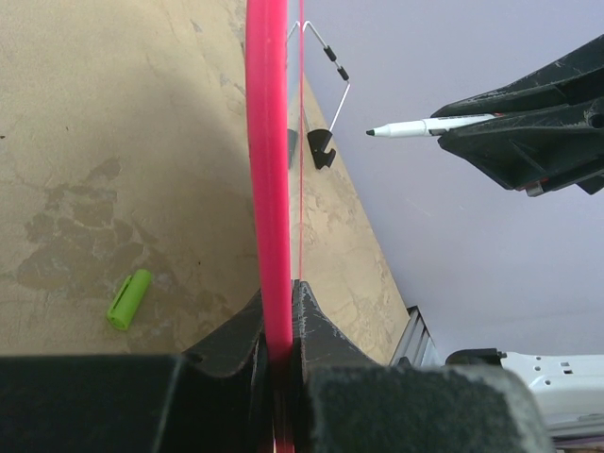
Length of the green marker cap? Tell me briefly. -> close to 0.04 m
